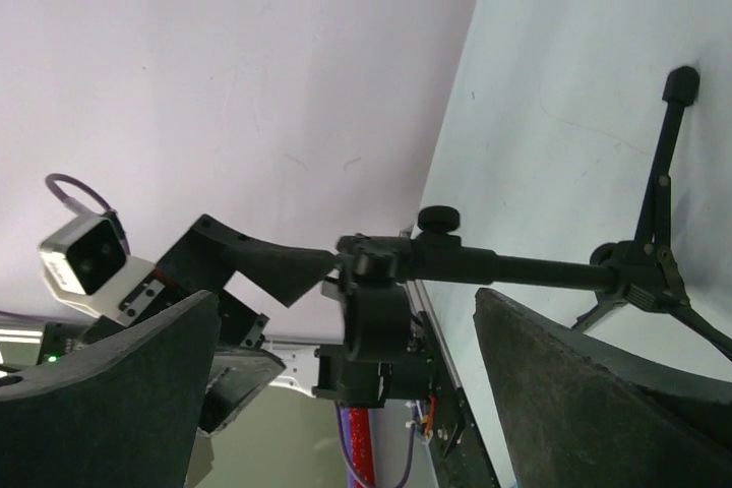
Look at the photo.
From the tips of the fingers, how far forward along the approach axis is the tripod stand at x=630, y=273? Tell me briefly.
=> 2.0 inches along the approach axis.
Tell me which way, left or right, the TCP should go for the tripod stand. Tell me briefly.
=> Right, that's it.
